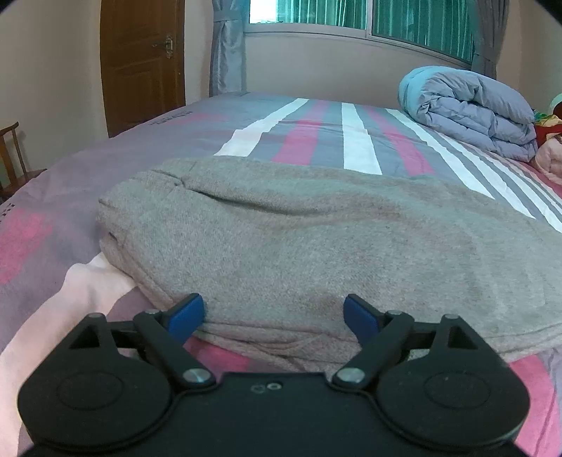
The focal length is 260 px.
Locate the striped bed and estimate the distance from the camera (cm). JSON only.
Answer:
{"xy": [316, 129], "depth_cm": 51.8}

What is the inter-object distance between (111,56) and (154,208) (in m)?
2.19

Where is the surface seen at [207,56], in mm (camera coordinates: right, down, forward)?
(-448, -1190, 1383)

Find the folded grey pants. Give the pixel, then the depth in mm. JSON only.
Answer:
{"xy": [316, 239], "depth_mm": 197}

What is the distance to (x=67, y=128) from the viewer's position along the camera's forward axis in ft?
4.61

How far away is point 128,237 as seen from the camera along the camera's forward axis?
0.529 ft

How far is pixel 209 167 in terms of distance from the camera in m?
0.24

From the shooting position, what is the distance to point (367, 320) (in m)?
0.11

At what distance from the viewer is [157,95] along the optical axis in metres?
1.56

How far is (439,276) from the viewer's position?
0.17 m

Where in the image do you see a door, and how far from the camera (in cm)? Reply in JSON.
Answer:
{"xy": [142, 63], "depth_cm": 141.5}

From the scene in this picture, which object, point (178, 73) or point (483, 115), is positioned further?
point (178, 73)

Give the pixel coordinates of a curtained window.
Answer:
(369, 17)

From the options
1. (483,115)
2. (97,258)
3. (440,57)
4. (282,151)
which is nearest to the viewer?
(97,258)

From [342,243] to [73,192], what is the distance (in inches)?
13.45

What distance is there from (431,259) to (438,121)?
0.74 m

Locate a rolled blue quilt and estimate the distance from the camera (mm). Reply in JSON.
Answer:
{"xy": [471, 109], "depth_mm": 623}

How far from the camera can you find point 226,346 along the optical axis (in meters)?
0.13

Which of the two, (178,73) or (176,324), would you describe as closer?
(176,324)

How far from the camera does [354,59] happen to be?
1301 millimetres

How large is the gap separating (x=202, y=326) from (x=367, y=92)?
5.595 feet

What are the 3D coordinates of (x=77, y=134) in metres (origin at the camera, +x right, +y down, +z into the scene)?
(-1.578, -0.823, 1.520)
